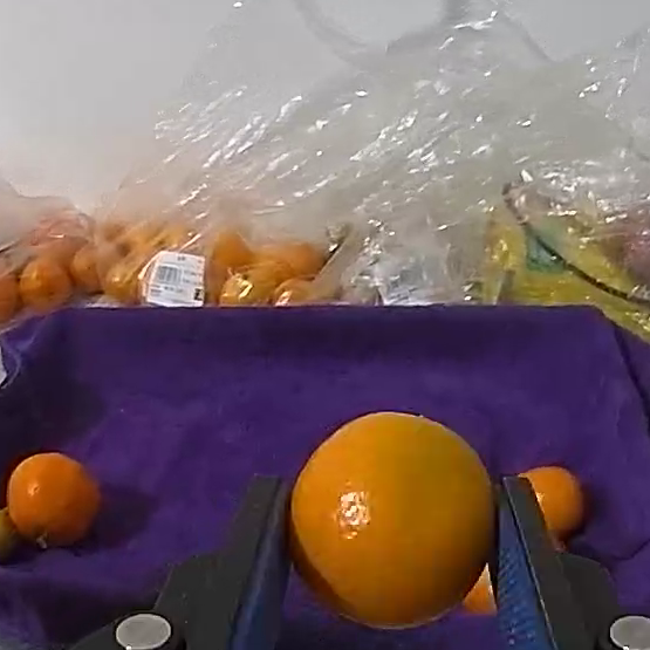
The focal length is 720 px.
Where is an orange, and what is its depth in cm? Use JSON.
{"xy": [391, 503], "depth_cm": 10.3}
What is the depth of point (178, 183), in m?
0.47
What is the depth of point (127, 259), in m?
0.50
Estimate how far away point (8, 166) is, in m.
0.54
